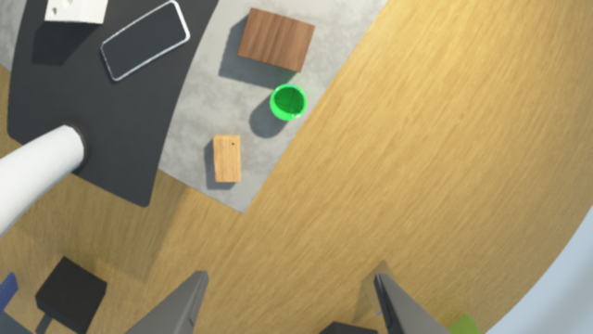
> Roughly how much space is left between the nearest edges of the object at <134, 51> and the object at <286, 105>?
147 mm
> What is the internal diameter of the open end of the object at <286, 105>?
44 mm
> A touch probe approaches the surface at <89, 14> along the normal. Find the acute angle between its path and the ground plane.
0°
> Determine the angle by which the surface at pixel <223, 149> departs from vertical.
90°
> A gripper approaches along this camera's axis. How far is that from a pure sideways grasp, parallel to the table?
66°
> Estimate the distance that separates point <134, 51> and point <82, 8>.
109 mm
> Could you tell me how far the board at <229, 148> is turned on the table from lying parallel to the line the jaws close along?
88°
